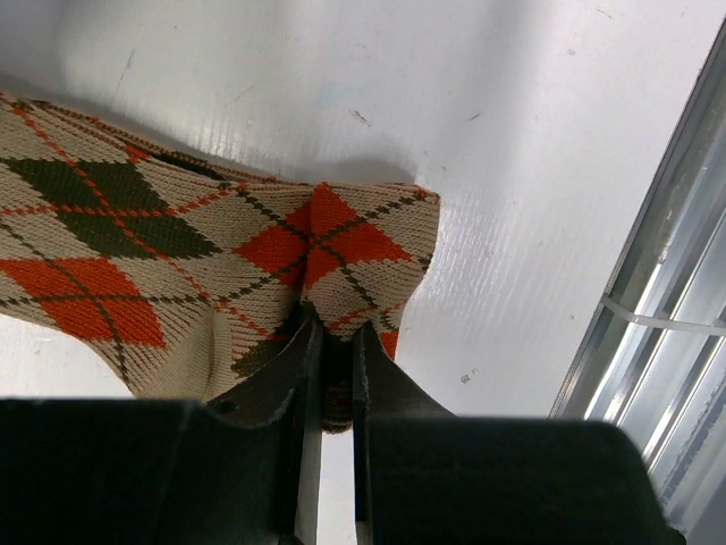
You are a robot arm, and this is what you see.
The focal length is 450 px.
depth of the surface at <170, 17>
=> The depth is 13 centimetres.
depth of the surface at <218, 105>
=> The depth is 14 centimetres.
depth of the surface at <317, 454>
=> The depth is 12 centimetres.
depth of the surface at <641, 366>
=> The depth is 19 centimetres.
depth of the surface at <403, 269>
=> The depth is 13 centimetres.
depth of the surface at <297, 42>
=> The depth is 14 centimetres.
